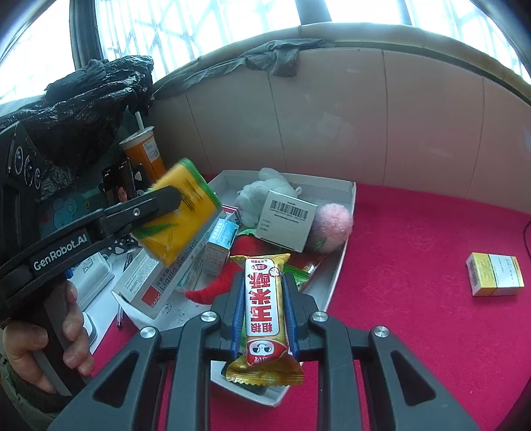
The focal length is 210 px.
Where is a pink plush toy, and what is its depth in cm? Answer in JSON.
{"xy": [331, 231], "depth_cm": 20.0}
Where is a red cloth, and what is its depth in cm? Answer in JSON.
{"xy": [404, 278], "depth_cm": 19.7}
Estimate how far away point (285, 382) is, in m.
0.08
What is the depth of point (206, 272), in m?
0.25
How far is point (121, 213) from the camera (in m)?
0.10
